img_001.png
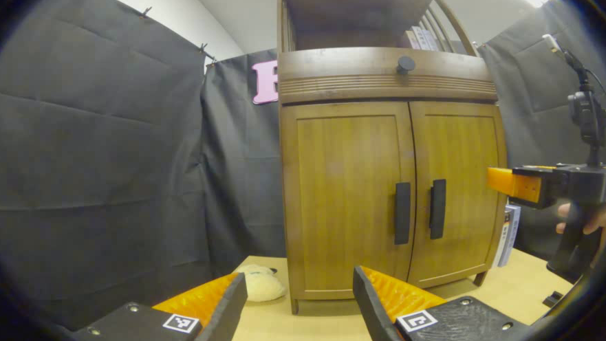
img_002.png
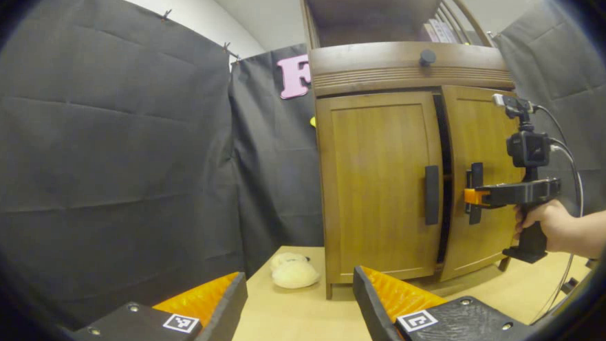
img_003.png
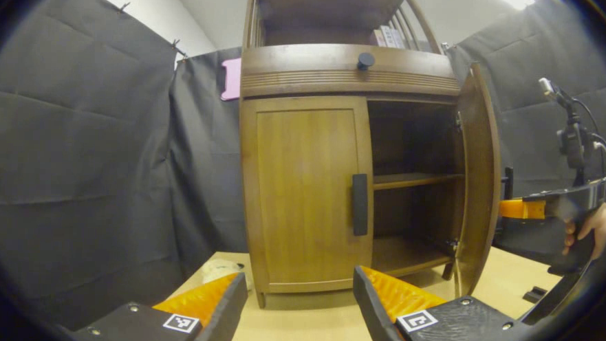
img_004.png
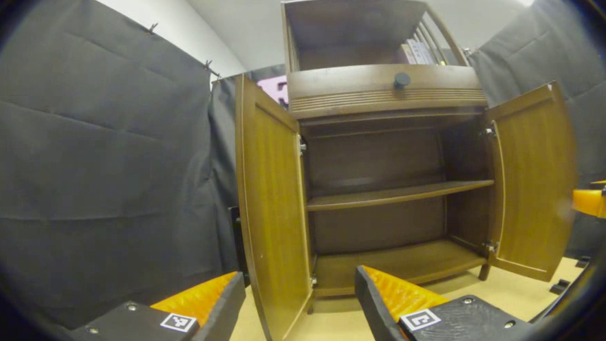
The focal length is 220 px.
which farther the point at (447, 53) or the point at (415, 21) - the point at (415, 21)
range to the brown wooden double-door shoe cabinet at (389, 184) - 85.5 cm
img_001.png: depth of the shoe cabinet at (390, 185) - 45.8 cm
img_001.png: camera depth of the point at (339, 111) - 46.5 cm
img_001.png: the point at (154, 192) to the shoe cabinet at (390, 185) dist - 98.3 cm
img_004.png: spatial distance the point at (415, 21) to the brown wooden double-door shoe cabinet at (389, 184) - 86.1 cm
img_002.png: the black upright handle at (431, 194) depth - 42.9 cm
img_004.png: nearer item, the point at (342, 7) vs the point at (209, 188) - the point at (342, 7)
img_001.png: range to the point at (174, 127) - 105.6 cm
